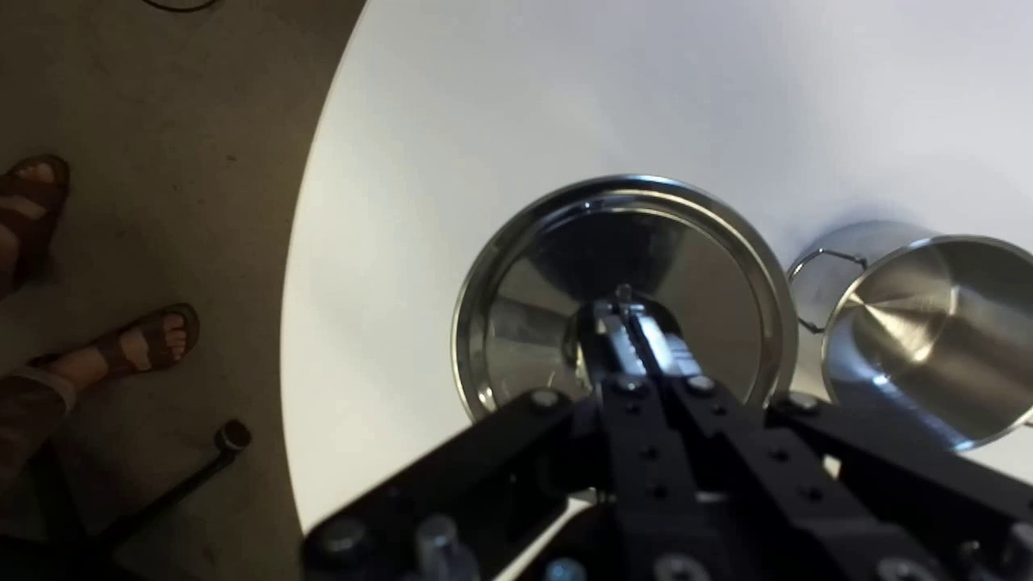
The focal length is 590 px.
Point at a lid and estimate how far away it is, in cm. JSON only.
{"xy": [633, 231], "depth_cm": 17.6}
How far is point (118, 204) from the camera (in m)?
1.174
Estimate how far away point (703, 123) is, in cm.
29.4
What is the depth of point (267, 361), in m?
1.242
